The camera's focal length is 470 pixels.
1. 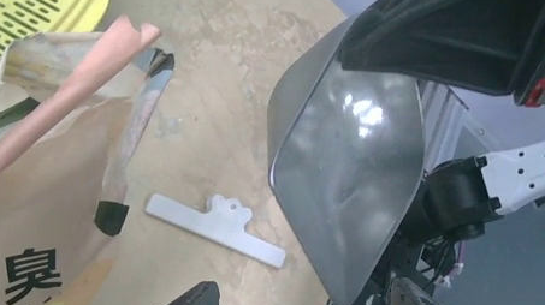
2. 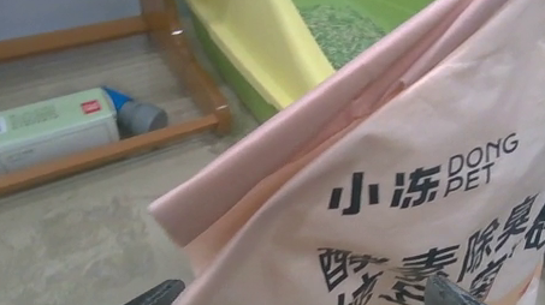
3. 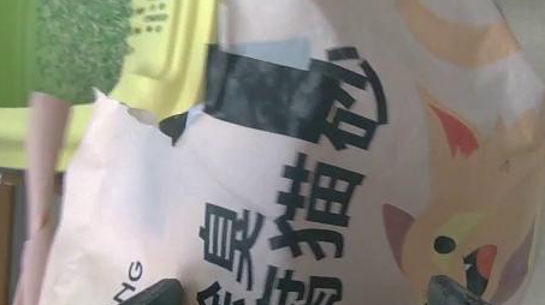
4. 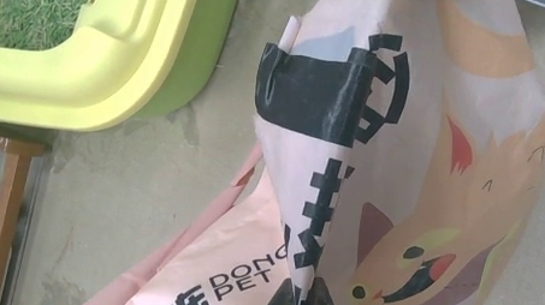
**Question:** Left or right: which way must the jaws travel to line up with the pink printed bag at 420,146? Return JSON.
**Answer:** {"value": "right"}

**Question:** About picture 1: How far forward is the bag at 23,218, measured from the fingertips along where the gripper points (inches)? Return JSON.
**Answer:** {"value_in": 1.5}

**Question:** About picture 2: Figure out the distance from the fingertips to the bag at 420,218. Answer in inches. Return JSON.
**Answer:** {"value_in": 1.7}

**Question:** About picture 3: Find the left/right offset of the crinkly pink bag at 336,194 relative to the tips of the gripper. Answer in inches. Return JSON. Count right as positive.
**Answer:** {"right_in": 0.4}

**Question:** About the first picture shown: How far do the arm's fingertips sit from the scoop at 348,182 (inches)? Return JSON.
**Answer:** {"value_in": 2.8}

